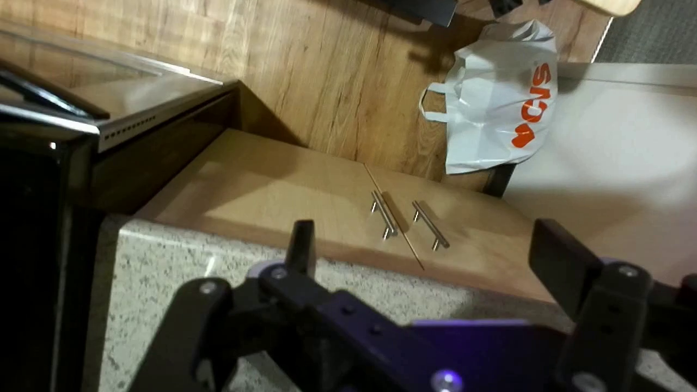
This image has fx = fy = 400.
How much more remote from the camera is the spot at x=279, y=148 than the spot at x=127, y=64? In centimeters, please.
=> Roughly 27.1 cm.
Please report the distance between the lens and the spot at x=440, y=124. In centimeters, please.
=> About 134.4 cm.
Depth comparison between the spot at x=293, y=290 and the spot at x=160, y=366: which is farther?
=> The more distant is the spot at x=293, y=290.
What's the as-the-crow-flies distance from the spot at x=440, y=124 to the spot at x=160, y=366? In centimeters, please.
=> About 133.8 cm, straight-line.
